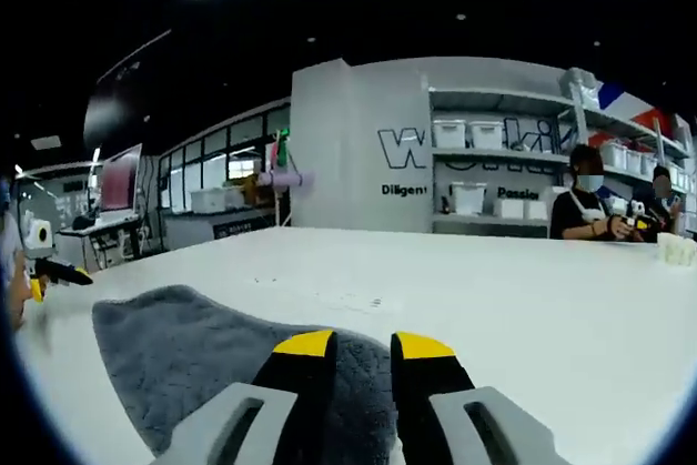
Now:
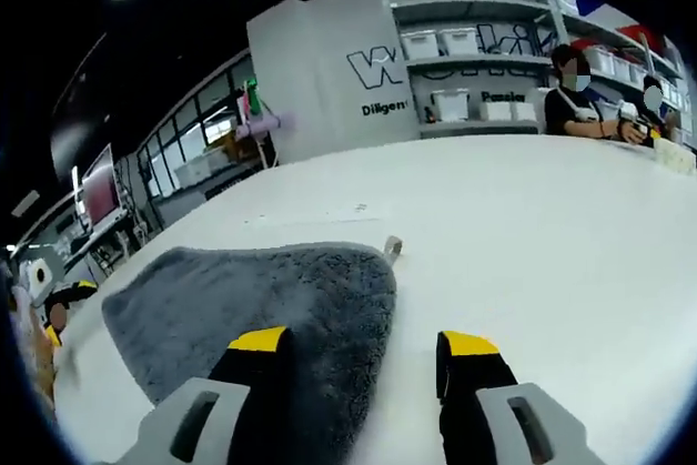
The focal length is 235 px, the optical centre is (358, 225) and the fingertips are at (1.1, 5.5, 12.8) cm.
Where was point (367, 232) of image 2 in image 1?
[380, 327]
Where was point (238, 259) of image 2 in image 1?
[253, 327]
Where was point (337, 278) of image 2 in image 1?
[358, 368]
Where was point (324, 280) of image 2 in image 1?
[345, 366]
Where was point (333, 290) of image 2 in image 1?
[353, 379]
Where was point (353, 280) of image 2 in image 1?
[371, 374]
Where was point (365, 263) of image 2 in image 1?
[381, 359]
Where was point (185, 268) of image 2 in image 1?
[193, 312]
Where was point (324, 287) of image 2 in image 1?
[345, 373]
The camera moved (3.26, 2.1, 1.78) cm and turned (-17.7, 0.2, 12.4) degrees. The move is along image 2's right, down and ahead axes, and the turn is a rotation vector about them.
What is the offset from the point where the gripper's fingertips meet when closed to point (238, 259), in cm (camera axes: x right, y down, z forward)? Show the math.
In image 1: (253, 327)
Lens distortion: too large to triangulate
Depth by eye ≈ 19.5 cm
Right of the camera ≈ -11.1 cm
Down from the camera ≈ 3.1 cm
Offset = (right, down, depth) − fingertips = (-11.1, 3.1, 19.5) − (1.1, 5.5, 12.8) = (-12.2, -2.4, 6.7) cm
Is that point where the fingertips would close? no
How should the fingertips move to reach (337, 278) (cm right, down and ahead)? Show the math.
In image 1: (358, 368)
Lens distortion: too large to triangulate
Depth by eye ≈ 14.5 cm
Right of the camera = (x − centre x) × depth / focal length = (337 − 358) × 14.5 / 235 = -1.3 cm
Down from the camera = (y − centre y) × depth / focal length = (278 − 225) × 14.5 / 235 = 3.3 cm
Offset = (right, down, depth) − fingertips = (-1.3, 3.3, 14.5) − (1.1, 5.5, 12.8) = (-2.4, -2.2, 1.7) cm
Is that point where the fingertips would close? no
